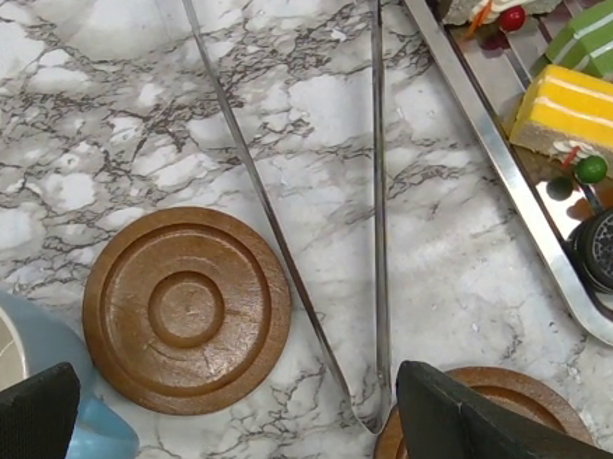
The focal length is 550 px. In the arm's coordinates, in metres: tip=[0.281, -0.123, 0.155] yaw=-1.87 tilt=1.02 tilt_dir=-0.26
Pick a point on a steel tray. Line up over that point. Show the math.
Steel tray: at (487, 74)
Going straight down, the gripper lands at: (266, 380)
Offset right in the image ≈ 0.124 m
Offset up in the image ≈ 0.166 m
Image right, in the arm's axes = (cos(yaw), sin(yaw)) = (cos(-1.87), sin(-1.87)) = (-0.295, -0.956)
Image up, in the arm's axes = (-sin(yaw), cos(yaw)) = (0.956, -0.295)
Move = offset right × image right + offset up × image up = 0.124 × (-0.295, -0.956) + 0.166 × (0.956, -0.295) = (0.122, -0.168) m
New position = tip + move = (0.281, -0.123) + (0.122, -0.168) = (0.403, -0.291) m
Length of the move = √(0.122² + (-0.168)²) = 0.208 m
Already lined up (within 0.02 m)? 0.208 ≥ 0.02, so no
